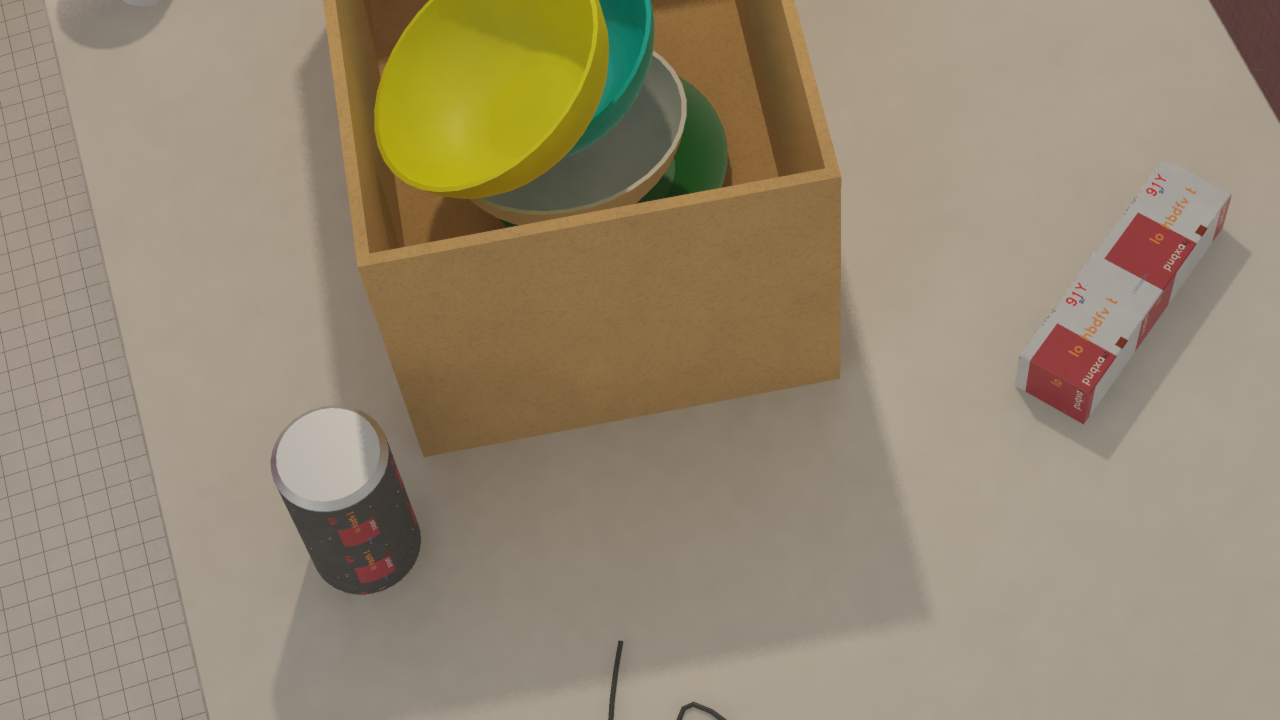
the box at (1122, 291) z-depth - 1.35 m
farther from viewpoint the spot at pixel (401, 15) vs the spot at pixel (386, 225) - The spot at pixel (401, 15)
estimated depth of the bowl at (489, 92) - 1.34 m
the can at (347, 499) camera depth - 1.23 m
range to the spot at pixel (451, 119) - 1.34 m
